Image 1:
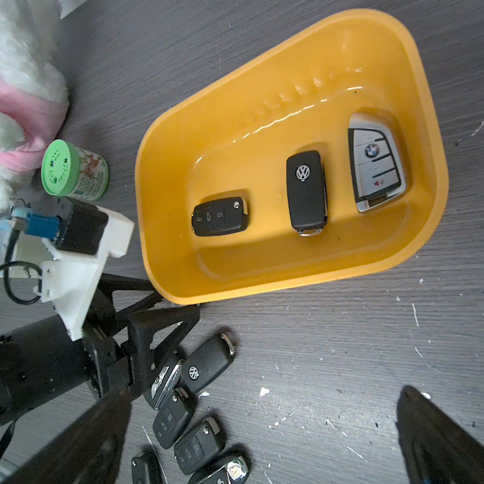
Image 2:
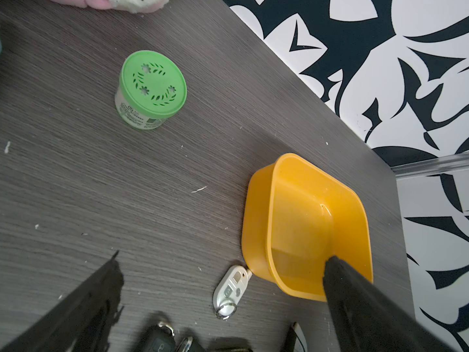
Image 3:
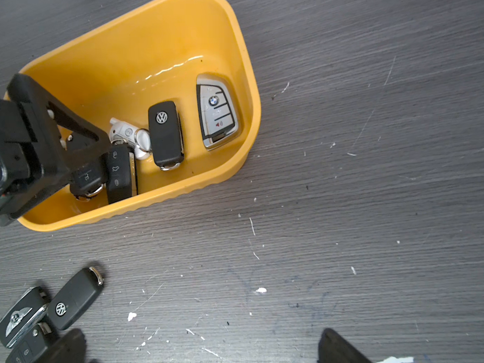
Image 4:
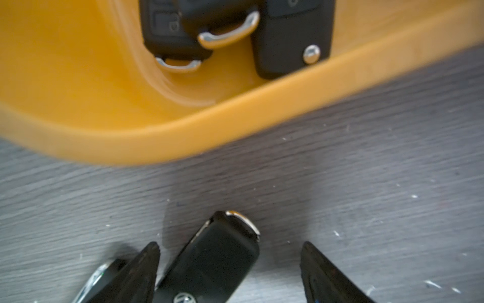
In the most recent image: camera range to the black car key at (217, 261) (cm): 8
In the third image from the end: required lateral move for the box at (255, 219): right
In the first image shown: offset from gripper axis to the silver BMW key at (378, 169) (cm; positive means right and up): [8, 4]
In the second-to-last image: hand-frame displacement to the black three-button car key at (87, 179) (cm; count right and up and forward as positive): [-12, 0, 16]
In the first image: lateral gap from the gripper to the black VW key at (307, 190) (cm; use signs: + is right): 3
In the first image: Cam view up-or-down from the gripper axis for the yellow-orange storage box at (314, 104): up
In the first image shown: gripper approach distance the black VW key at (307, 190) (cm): 17
